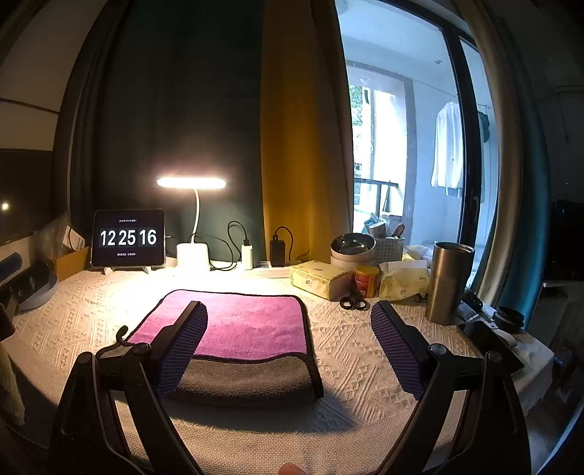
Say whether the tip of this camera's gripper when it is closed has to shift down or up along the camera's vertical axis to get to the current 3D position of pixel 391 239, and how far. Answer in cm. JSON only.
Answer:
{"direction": "up", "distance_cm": 3.6}

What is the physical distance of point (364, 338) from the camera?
1.109 feet

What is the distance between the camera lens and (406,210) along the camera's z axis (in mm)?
2226

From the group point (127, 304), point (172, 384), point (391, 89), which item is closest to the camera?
point (172, 384)

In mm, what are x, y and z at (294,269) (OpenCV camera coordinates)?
(12, 72, 538)

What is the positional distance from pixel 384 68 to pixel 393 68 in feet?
0.370

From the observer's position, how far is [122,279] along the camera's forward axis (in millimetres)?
472

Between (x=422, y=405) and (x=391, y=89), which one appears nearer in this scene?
(x=422, y=405)

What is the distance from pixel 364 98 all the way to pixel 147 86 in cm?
233.8

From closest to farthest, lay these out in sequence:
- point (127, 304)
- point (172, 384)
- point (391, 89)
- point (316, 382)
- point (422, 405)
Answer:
1. point (422, 405)
2. point (172, 384)
3. point (316, 382)
4. point (127, 304)
5. point (391, 89)

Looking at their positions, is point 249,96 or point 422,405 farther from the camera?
point 249,96

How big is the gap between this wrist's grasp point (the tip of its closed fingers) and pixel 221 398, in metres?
0.165

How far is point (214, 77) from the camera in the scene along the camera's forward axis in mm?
512

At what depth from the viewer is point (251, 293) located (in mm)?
502

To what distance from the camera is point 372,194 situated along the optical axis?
2.450 meters

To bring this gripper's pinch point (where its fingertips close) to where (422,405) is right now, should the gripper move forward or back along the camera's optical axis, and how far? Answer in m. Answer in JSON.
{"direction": "back", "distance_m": 0.085}

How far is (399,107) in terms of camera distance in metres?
2.005

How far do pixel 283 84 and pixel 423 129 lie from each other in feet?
6.794

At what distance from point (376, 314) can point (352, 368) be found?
222 millimetres

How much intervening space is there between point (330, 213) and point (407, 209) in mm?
1991

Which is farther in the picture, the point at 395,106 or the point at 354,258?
the point at 395,106

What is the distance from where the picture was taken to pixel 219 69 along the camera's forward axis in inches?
19.88

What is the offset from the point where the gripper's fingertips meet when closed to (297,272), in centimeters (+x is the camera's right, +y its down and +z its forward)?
(1.7, 4.2, 40.4)

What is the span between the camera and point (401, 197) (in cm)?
225.6

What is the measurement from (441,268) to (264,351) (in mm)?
335

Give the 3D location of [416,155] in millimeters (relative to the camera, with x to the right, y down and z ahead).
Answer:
(1367, -897, 2027)

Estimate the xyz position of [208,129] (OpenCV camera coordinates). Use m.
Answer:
(-0.231, -0.313, 0.557)
